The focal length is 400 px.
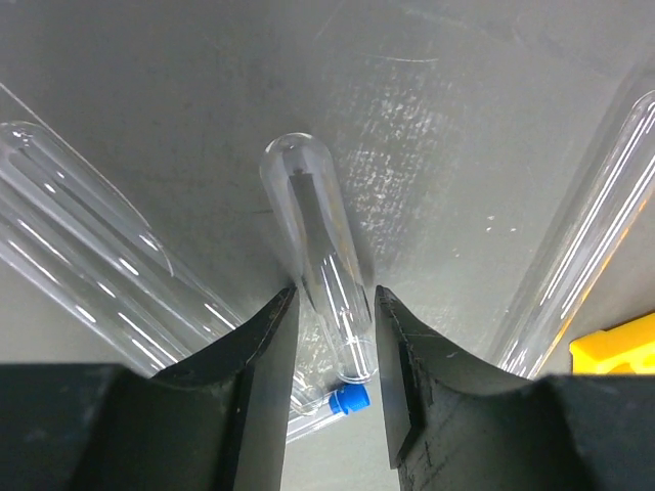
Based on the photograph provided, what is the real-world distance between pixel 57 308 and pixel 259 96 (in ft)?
0.32

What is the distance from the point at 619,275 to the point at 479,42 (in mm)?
138

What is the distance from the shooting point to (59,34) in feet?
0.29

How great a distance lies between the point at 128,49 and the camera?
93mm

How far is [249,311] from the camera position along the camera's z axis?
14.9 cm

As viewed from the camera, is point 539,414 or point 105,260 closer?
point 539,414

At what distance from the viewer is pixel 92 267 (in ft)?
0.41

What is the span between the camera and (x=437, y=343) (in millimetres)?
91

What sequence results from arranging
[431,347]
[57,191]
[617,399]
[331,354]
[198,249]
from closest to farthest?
[617,399], [431,347], [57,191], [198,249], [331,354]

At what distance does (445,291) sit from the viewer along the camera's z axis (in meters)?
0.17

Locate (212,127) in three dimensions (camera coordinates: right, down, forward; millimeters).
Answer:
(-32, -32, 107)

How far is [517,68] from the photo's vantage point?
0.374 feet

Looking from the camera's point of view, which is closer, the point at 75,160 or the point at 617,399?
the point at 617,399

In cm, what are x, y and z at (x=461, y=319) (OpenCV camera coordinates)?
(5.7, 3.3, 17.8)

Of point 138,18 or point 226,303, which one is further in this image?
point 226,303

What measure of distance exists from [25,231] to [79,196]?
0.78 inches

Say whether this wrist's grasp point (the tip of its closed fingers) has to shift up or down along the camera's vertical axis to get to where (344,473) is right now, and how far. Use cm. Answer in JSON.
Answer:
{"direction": "down", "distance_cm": 12.2}

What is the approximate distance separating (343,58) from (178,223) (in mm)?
68

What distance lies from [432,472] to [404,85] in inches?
3.70

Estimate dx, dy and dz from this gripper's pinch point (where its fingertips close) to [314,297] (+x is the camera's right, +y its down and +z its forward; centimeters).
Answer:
(-0.8, 0.0, 0.1)

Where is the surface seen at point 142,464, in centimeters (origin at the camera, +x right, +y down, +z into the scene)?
(-2.0, 2.3, 4.2)

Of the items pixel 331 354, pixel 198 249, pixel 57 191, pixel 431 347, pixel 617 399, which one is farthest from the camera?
pixel 331 354

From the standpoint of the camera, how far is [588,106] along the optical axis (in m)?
0.13

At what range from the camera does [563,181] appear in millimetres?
142

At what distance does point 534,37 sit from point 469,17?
0.02 meters

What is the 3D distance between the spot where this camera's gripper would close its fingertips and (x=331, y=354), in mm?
36

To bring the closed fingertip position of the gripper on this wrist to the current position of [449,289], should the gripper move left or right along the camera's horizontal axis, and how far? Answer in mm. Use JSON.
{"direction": "right", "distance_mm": 47}
